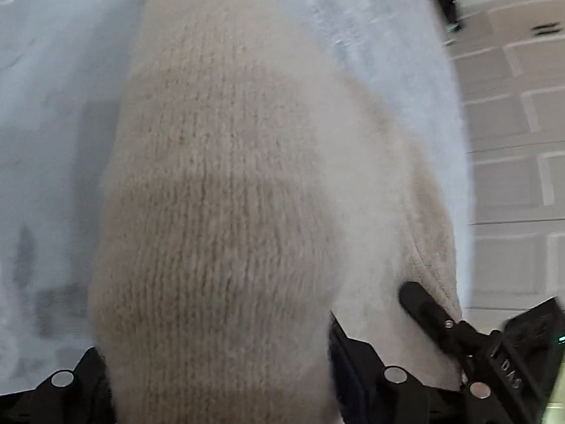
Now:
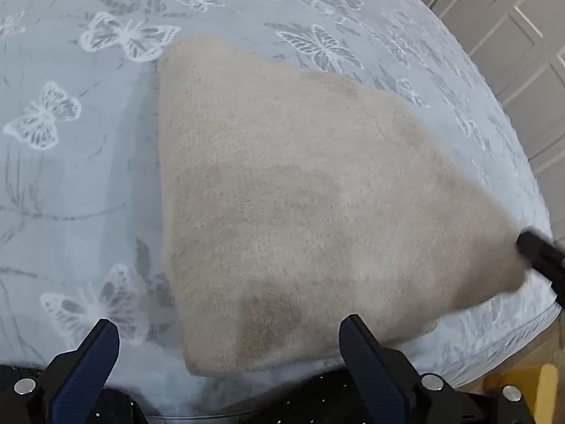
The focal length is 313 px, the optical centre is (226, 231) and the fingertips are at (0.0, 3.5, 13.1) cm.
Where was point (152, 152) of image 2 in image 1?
[89, 89]
